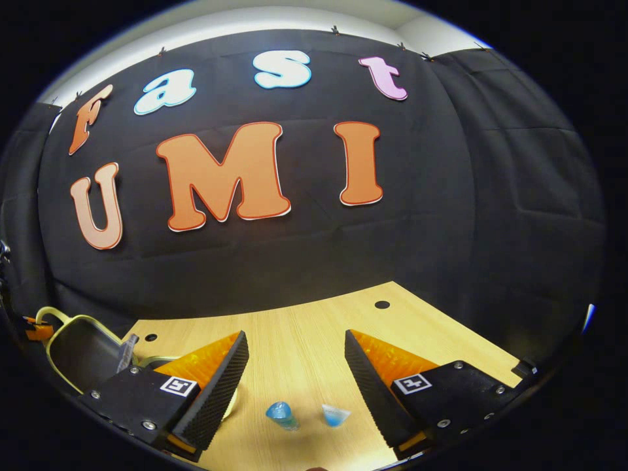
point x=367, y=243 distance from viewpoint (centimeters) = 71.6
point x=296, y=160 distance from viewpoint (centimeters) = 56.4
point x=244, y=309 distance from viewpoint (centimeters) = 66.5
point x=151, y=127 distance from viewpoint (centimeters) = 41.1
point x=254, y=120 distance from viewpoint (centimeters) = 49.7
point x=404, y=284 distance from viewpoint (centimeters) = 83.1
Distance (point x=296, y=160, point x=448, y=303) (centimeters) = 106.9
